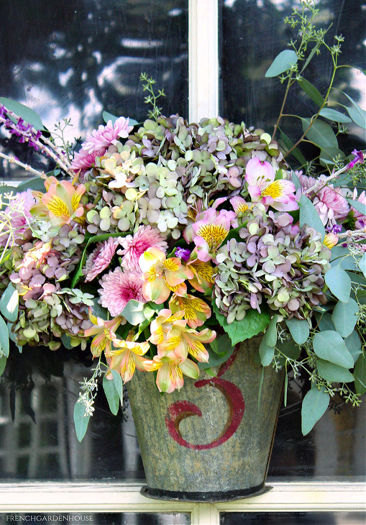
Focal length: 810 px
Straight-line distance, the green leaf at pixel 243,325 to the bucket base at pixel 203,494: twenty-two centimetres.
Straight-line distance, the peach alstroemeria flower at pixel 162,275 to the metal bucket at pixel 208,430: twenty centimetres.
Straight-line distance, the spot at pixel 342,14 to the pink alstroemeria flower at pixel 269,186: forty centimetres.
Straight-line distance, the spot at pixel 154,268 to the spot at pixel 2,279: twenty-one centimetres.
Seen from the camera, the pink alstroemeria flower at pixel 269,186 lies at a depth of ninety centimetres.
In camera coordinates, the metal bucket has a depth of ninety-three centimetres.
